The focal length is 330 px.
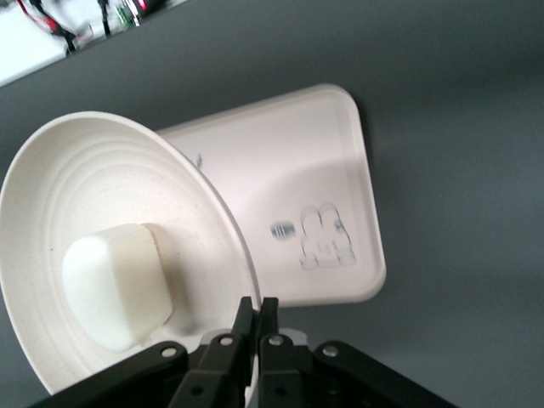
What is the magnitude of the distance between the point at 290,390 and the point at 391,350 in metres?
0.301

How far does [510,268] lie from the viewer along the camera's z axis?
307mm

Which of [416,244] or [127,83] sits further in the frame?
[127,83]

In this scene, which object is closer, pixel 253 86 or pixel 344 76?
pixel 344 76

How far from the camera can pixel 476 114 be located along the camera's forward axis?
310 mm

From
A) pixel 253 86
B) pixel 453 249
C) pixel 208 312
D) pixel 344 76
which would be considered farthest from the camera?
pixel 253 86

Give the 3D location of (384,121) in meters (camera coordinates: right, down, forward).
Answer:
(0.113, -0.086, 0.336)

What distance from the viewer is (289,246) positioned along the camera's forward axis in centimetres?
37.1

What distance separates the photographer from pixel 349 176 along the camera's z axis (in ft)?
1.138

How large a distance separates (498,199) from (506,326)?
0.122 m

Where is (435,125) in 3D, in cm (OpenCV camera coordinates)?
(15.8, -7.9, 32.1)

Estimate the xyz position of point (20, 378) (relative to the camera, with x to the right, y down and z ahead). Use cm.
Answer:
(-40.6, 27.8, 52.4)

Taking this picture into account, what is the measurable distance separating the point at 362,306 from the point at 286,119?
220mm

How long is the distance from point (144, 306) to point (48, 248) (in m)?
0.080

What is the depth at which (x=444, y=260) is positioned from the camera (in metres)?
0.324

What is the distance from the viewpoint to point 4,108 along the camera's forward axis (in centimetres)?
50.0

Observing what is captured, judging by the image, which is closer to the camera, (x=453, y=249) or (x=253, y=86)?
(x=453, y=249)

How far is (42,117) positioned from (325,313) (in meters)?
0.481

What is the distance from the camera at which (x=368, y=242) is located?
344mm

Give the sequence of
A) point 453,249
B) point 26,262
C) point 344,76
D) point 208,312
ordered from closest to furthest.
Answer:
point 208,312
point 26,262
point 453,249
point 344,76

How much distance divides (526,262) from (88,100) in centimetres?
55.0

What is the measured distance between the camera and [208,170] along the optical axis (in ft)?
1.303

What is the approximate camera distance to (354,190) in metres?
0.346
